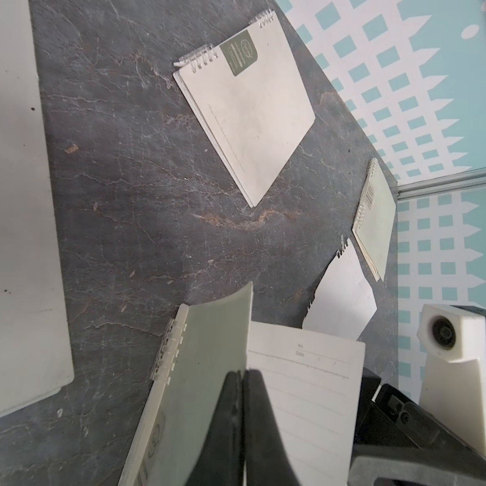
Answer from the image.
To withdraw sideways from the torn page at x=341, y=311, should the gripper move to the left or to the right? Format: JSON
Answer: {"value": "left"}
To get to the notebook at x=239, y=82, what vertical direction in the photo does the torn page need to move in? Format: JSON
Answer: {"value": "up"}
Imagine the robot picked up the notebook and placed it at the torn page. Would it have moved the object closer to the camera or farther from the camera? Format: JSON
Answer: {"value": "farther"}
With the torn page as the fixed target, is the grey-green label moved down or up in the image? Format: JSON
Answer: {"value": "down"}
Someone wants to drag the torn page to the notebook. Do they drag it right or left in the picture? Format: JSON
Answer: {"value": "left"}
